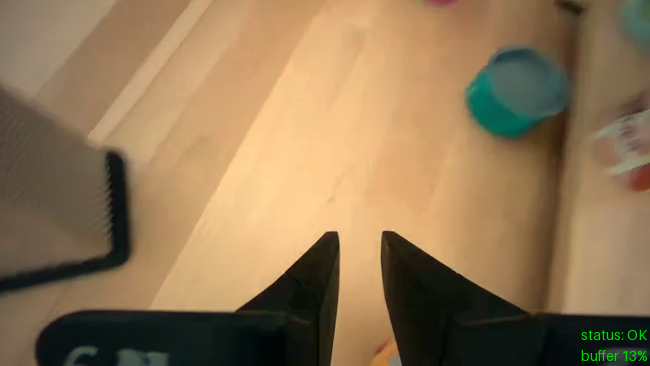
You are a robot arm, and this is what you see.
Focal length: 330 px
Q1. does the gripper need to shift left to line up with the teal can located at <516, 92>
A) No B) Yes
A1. A

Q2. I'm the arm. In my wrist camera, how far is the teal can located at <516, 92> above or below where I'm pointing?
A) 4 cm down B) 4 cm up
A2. B

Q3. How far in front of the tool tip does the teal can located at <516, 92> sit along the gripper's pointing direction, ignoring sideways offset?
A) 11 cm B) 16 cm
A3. B

